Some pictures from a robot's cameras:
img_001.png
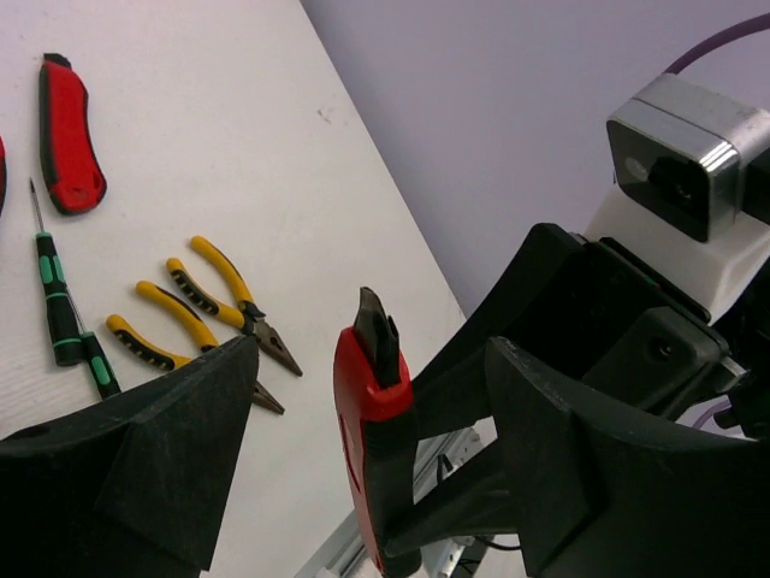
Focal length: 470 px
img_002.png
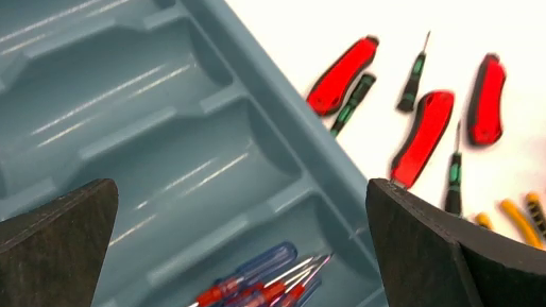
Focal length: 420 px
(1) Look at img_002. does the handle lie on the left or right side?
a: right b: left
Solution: a
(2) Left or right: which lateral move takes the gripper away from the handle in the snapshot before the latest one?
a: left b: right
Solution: b
